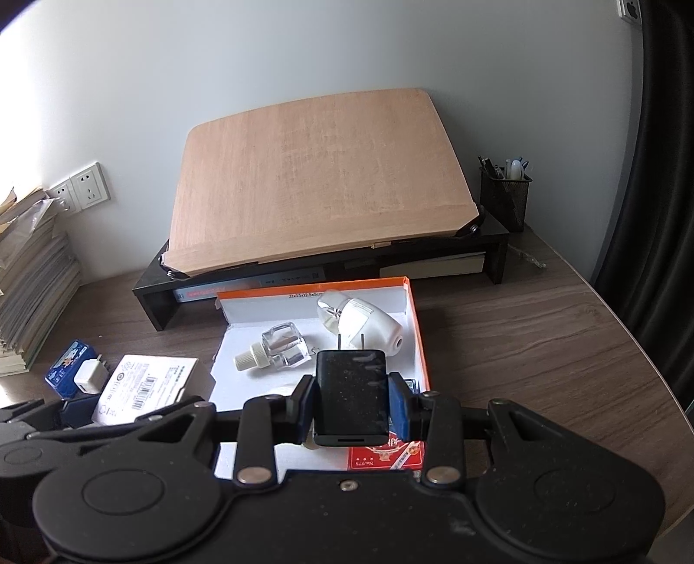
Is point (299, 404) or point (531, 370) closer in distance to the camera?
point (299, 404)

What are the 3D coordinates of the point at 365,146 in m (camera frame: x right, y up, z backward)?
(0.021, 0.208, -0.393)

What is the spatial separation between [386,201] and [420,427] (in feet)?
1.04

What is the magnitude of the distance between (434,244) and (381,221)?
0.07m

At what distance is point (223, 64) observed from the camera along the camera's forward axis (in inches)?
14.80

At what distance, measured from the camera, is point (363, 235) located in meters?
0.34

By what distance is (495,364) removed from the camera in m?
0.30

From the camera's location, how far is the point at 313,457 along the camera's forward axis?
248 millimetres

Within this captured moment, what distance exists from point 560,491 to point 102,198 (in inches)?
28.46

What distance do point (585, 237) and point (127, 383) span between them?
87.1cm

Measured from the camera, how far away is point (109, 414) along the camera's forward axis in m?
0.15

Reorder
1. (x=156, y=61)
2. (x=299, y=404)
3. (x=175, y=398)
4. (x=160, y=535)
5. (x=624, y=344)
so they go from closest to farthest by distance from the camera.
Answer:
1. (x=160, y=535)
2. (x=299, y=404)
3. (x=175, y=398)
4. (x=624, y=344)
5. (x=156, y=61)

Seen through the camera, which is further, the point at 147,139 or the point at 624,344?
the point at 147,139

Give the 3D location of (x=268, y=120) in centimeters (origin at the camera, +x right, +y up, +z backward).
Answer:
(-12.1, 27.5, -41.9)

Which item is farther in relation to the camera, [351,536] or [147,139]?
[147,139]

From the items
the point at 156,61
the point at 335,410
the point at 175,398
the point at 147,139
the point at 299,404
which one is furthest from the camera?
the point at 147,139

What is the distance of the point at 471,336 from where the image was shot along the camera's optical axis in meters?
0.34

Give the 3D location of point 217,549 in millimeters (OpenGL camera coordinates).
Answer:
(-21, -39, -37)

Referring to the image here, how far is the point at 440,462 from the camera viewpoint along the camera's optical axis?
0.06 meters

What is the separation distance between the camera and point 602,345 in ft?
0.95

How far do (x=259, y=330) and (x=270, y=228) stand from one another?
12.2cm

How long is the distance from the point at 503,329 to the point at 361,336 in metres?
0.17

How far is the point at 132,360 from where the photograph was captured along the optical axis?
185 millimetres
